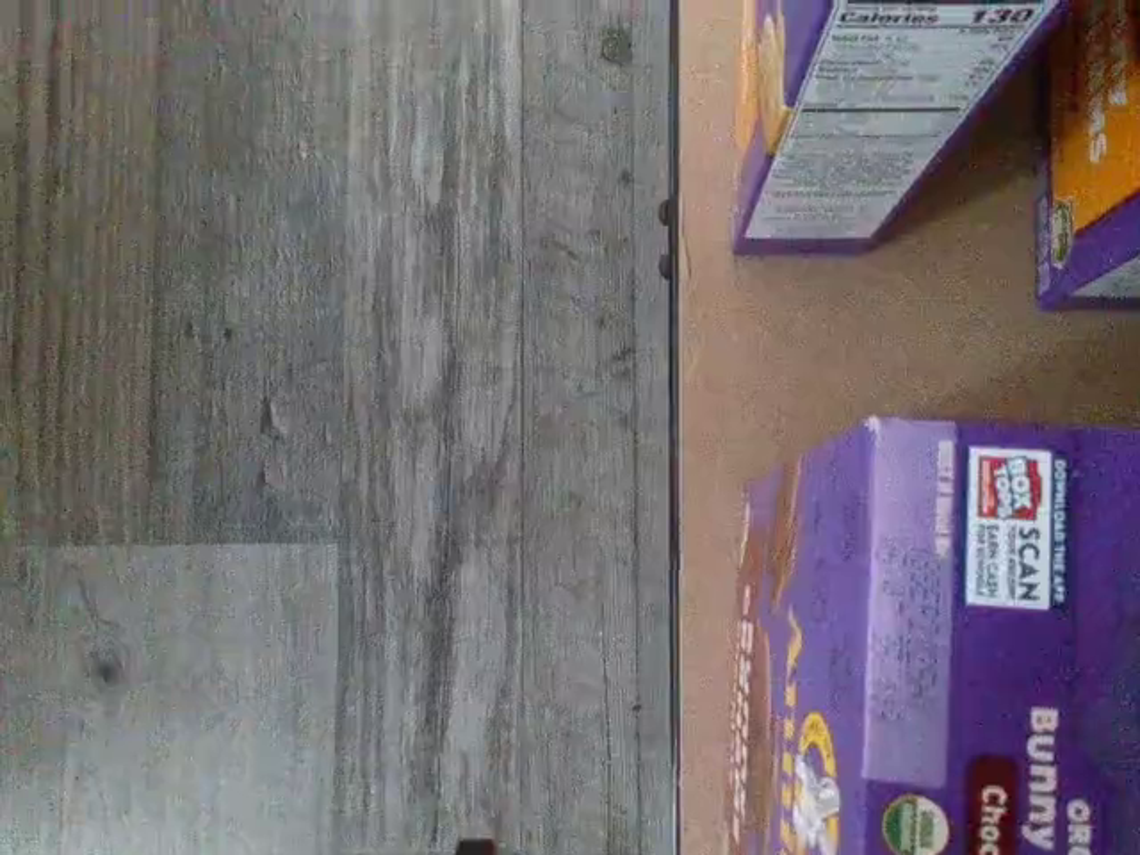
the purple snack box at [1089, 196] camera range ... 32.7 cm
